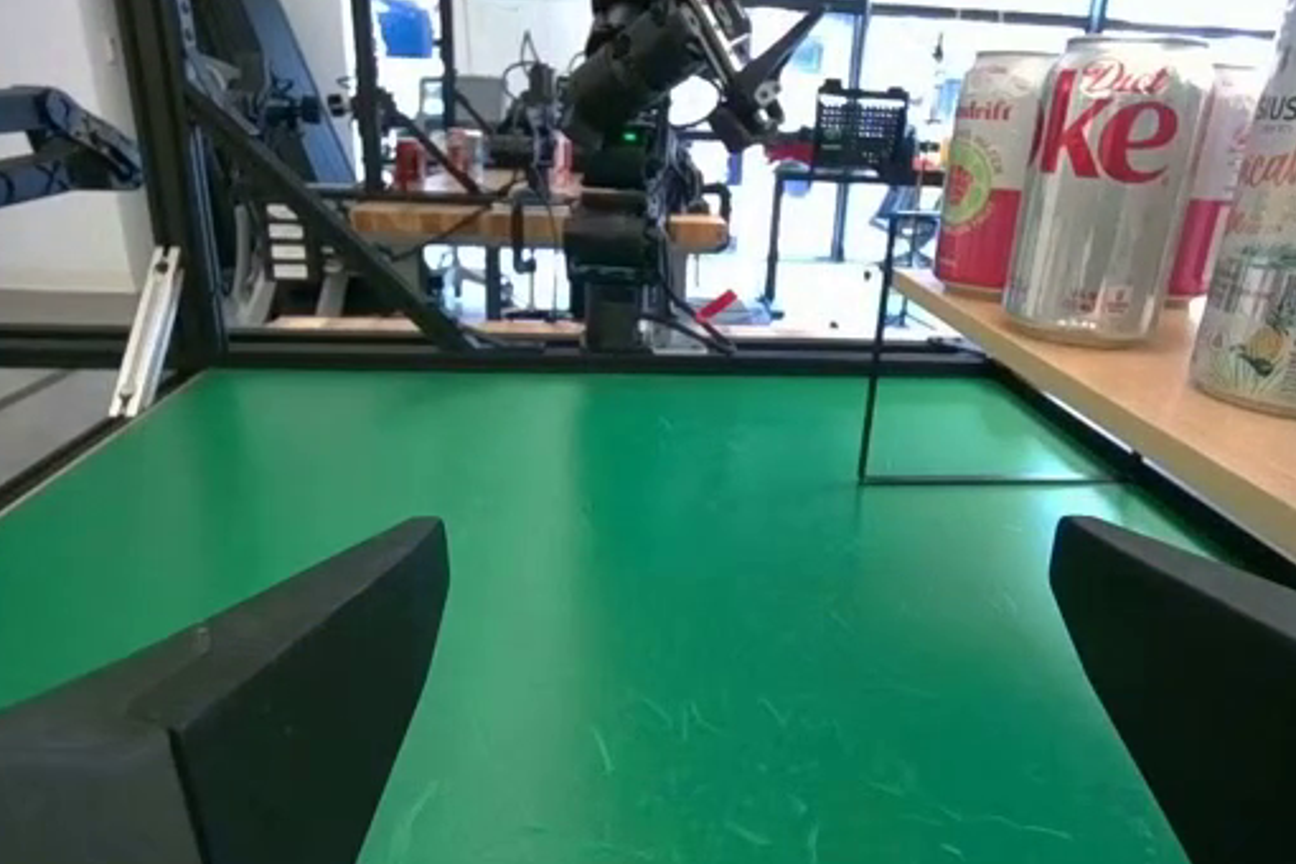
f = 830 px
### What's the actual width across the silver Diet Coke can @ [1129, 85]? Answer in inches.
Looks like 2.6 in.

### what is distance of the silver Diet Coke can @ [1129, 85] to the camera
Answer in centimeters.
Approximately 34.4 cm.

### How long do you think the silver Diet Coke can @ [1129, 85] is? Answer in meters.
About 0.130 m.

